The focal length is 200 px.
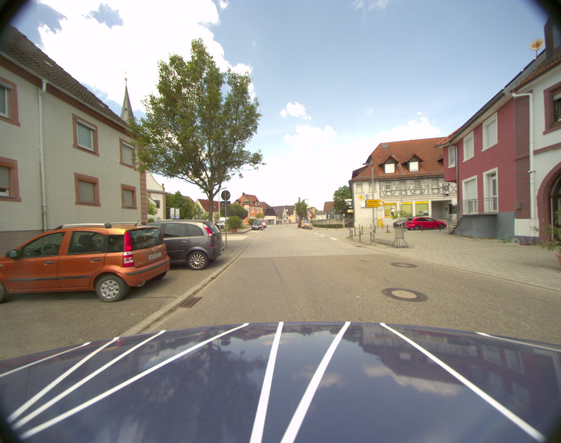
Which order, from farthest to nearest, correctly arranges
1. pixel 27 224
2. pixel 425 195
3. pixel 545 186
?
pixel 425 195
pixel 545 186
pixel 27 224

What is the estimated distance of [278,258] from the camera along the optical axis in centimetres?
861

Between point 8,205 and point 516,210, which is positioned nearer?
point 8,205

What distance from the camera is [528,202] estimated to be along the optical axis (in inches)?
376

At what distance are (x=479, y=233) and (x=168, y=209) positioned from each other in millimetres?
74239

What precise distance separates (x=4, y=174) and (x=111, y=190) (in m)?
4.14

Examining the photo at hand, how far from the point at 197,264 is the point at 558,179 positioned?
15.7 m

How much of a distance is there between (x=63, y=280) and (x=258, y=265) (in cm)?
508

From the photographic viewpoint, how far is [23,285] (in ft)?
12.1

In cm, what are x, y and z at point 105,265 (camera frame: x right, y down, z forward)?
(-338, 80, 378)

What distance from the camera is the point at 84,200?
368 inches

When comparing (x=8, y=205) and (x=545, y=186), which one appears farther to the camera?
(x=545, y=186)

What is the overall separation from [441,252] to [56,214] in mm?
16538

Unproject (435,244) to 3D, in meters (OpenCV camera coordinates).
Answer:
(8.71, 1.16, 11.16)

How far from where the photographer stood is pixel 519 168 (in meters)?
9.90

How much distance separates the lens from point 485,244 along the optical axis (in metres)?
10.4

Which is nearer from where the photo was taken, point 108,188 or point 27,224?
point 27,224

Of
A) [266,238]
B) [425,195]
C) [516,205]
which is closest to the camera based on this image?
[516,205]

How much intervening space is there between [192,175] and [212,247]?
4252 mm

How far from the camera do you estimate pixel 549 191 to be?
29.3 feet

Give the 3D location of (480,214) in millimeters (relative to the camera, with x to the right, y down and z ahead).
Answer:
(11894, -548, 11766)

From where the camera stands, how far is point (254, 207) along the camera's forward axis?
262ft

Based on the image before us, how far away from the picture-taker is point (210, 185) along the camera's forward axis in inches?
364
